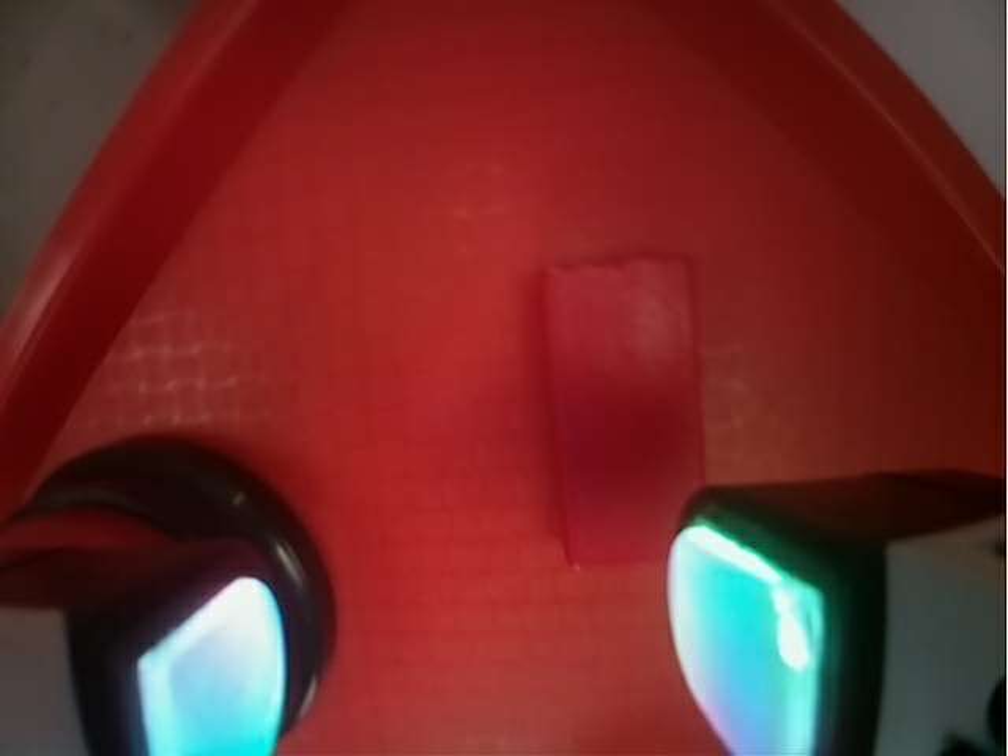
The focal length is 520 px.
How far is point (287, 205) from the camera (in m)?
0.113
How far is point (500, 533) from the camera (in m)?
0.120
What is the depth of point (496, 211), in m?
0.110
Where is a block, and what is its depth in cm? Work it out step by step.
Location: (622, 405)
Endpoints: (612, 265), (641, 561)
Span in the image = sqrt((641 - 612)^2 + (561 - 265)^2) = 297 px
True span ≈ 6.0 cm
Depth = focal length * true span / span in the image = 520 * 6.0 / 297 = 10.5 cm
